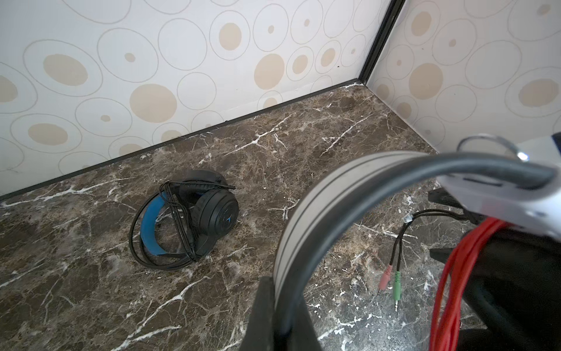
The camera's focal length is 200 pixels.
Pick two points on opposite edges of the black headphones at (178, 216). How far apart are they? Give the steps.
True size ≈ 17.5 cm
Edge pixels: (155, 193), (211, 249)
Apparent size = √((211 - 155)² + (249 - 193)²) = 79 px
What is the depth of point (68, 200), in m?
0.46
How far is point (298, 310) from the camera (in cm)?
6.5
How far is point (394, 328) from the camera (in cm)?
38.1
